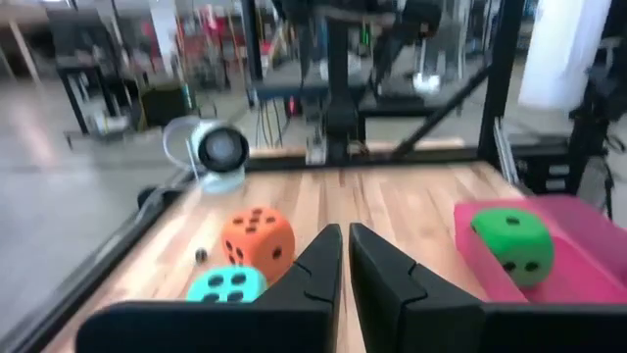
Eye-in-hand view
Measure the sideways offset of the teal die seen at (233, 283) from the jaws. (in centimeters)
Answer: For the teal die seen at (233, 283): 10.0 centimeters left.
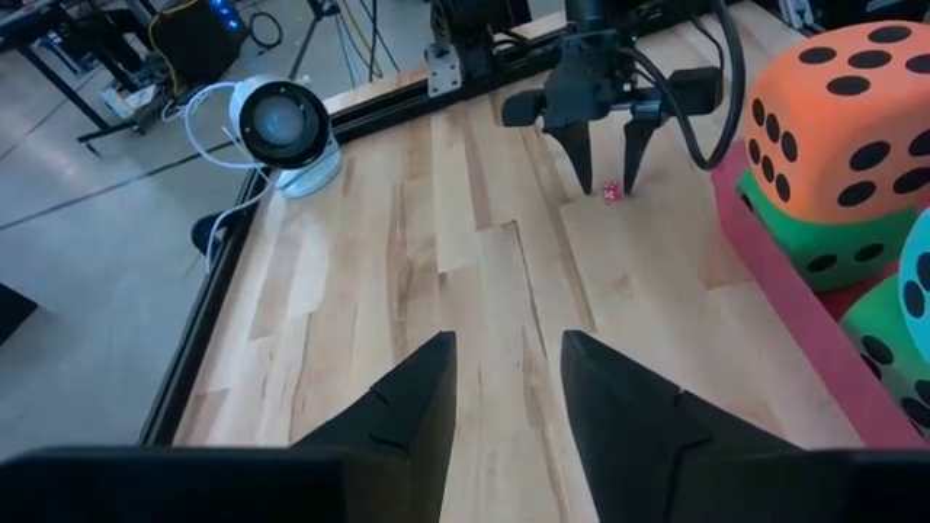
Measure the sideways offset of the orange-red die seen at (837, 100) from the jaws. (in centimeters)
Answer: For the orange-red die seen at (837, 100): 15.6 centimeters right.
